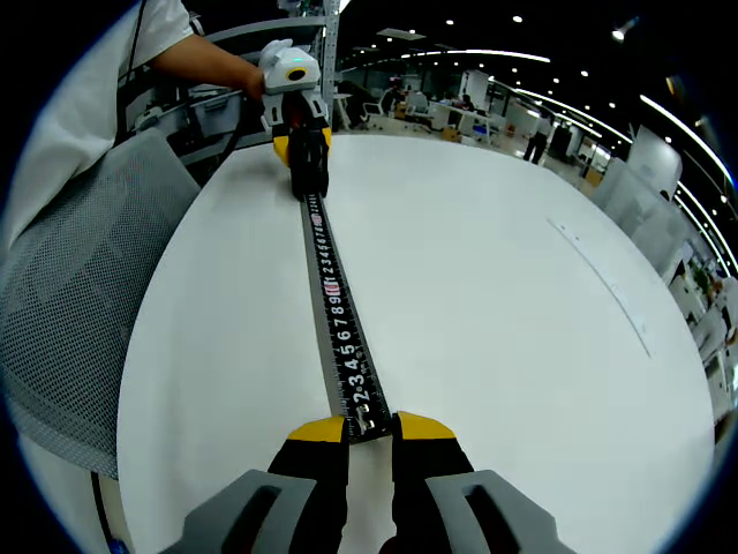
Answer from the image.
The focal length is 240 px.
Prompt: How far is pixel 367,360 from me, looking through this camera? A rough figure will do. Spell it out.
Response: one hundred forty-four millimetres

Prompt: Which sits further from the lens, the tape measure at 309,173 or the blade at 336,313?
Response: the tape measure

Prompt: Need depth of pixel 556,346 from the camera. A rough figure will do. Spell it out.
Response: one hundred sixty-four millimetres

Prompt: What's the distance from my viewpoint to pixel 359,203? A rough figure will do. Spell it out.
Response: two hundred ninety-one millimetres

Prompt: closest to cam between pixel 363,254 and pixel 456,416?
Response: pixel 456,416

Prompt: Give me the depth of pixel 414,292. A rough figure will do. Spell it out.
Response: one hundred ninety-one millimetres

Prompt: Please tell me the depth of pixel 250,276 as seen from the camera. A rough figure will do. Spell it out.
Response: one hundred eighty-eight millimetres

